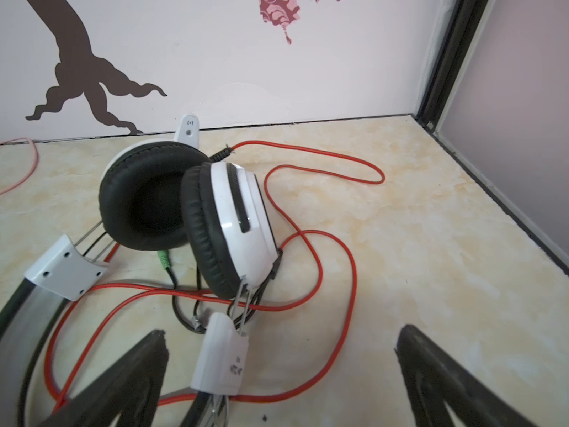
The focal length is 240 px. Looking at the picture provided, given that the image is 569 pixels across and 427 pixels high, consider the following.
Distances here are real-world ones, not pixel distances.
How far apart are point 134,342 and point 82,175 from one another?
0.271 meters

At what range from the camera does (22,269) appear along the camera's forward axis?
0.781ft

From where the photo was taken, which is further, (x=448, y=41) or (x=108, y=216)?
(x=448, y=41)

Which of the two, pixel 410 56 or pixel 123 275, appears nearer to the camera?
pixel 123 275

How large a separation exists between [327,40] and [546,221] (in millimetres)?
380

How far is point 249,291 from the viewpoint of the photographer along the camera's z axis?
0.580 ft

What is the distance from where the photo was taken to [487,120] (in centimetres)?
35.7

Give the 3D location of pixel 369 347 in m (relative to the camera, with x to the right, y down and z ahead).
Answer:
(0.063, 0.093, 0.183)

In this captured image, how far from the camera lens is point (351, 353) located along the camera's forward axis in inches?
7.13

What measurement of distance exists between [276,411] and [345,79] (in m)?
0.453

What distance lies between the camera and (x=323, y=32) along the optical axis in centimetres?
38.2

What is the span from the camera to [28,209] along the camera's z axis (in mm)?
296

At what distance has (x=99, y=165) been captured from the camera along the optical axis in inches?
13.93

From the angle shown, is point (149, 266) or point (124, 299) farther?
point (149, 266)

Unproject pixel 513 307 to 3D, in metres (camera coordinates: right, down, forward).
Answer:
(0.185, 0.071, 0.199)

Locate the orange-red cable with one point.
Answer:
(321, 269)

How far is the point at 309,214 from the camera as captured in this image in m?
0.273

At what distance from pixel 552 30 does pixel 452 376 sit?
1.323ft
